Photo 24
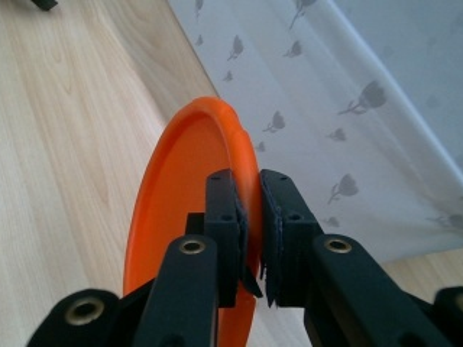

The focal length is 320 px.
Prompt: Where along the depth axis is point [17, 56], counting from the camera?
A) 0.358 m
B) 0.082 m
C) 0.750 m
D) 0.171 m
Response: A

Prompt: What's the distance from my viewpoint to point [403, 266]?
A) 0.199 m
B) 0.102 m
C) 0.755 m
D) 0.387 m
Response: D

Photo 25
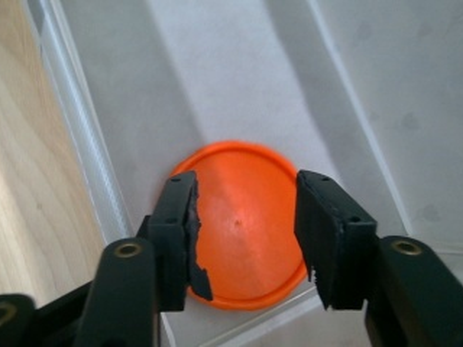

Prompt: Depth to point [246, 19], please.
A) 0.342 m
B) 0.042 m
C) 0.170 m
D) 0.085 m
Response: A

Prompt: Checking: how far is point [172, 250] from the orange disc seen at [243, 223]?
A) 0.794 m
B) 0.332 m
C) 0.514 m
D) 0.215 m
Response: D

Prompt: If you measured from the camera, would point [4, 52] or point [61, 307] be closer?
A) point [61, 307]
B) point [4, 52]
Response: A

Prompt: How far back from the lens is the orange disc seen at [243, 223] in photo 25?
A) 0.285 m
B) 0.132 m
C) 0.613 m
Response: A

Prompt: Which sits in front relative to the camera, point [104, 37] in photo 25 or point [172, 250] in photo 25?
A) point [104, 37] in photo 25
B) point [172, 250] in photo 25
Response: B

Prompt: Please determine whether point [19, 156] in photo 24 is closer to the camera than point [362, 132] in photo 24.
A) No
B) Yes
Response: A

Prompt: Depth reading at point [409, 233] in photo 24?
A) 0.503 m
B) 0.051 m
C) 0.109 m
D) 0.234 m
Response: D

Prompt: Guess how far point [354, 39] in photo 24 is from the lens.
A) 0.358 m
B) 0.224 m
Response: B

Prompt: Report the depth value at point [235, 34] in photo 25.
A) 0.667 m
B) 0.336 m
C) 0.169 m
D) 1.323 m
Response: B

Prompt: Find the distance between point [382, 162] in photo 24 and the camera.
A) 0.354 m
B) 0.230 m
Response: B

